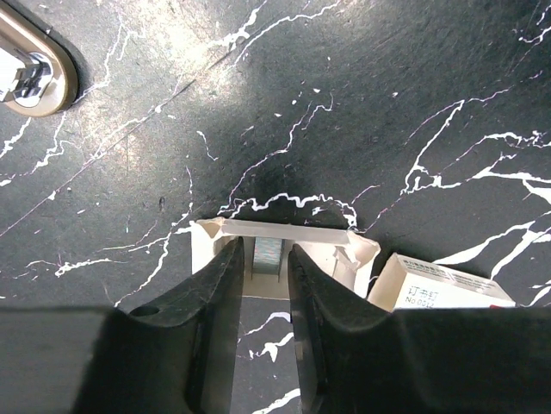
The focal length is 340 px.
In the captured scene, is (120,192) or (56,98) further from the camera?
(120,192)

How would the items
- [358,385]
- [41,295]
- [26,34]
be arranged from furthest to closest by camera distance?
1. [41,295]
2. [26,34]
3. [358,385]

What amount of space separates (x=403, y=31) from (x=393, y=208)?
68 millimetres

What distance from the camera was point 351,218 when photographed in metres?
0.15

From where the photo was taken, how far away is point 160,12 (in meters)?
0.11

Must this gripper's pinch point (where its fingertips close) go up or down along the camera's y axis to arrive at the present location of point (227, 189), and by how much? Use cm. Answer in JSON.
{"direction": "up", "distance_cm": 2.7}

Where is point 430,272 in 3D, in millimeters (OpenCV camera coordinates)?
(69, 27, 143)

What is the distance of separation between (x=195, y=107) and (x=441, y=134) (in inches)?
3.77

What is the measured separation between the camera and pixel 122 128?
0.419ft

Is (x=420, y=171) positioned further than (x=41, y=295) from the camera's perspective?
No

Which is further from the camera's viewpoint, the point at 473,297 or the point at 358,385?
the point at 473,297

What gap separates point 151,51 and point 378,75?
0.268 feet

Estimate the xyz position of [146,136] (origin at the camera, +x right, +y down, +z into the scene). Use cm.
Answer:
(-4.7, -2.8, 12.9)

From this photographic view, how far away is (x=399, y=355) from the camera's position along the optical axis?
0.110ft

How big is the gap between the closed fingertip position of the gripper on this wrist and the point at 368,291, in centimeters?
5.4

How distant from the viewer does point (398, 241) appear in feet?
0.49

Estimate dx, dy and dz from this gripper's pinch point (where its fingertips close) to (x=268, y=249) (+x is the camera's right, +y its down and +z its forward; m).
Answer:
(0.001, -0.001, 0.001)

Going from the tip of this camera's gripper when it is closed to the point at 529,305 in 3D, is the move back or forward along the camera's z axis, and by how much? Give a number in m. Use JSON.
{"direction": "forward", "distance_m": 0.018}

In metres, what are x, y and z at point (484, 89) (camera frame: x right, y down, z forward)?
(0.081, -0.045, 0.125)

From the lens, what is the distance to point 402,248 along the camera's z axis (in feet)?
0.50

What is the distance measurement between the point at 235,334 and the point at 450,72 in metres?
0.12

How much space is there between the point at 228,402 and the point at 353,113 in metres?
0.11

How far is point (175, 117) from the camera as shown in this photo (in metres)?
0.13

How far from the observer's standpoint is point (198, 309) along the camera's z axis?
7.6 cm

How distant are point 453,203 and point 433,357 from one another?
0.429ft

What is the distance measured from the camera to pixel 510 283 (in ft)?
0.53

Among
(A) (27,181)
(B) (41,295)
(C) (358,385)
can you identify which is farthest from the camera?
(B) (41,295)
